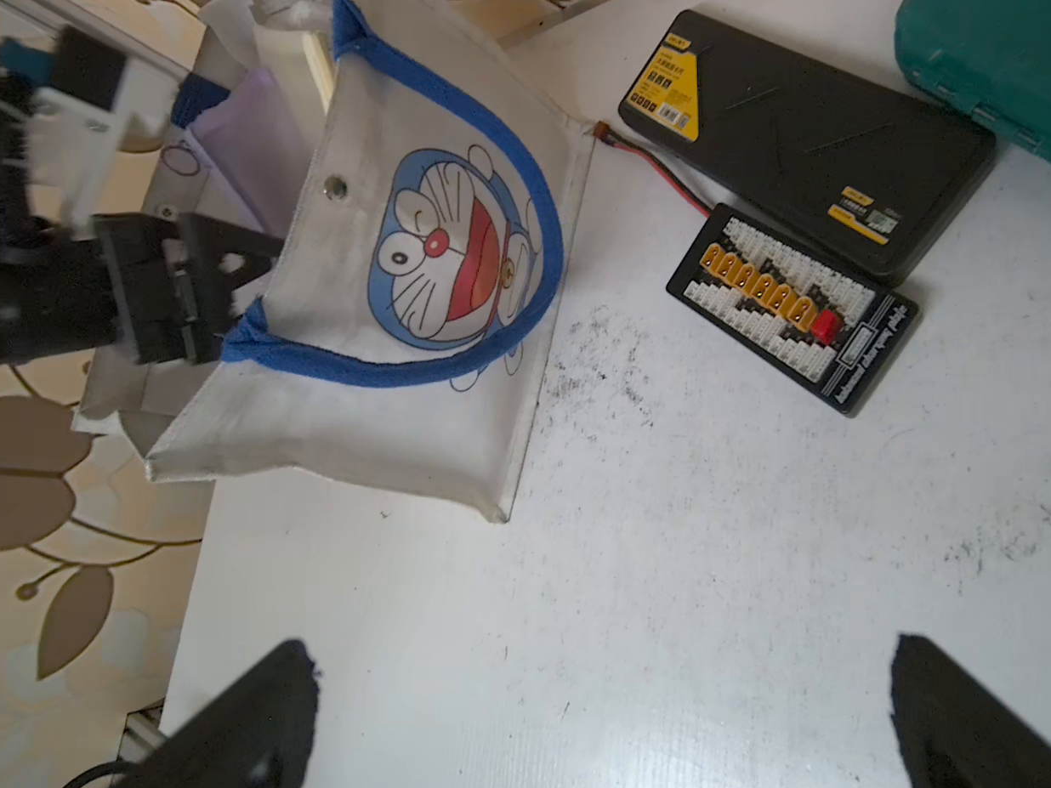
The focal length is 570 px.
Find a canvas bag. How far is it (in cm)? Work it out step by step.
Pixel: (377, 376)
Edges: (331, 477), (446, 5)
Span in the image = √((446 - 331)² + (477 - 5)²) = 486 px
Real span ≈ 28.2 cm
Distance from the camera = focal length · real span / span in the image = 570 · 28.2 / 486 = 33.1 cm
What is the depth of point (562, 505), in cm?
42.0
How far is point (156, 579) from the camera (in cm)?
74.7
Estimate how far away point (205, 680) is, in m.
0.644
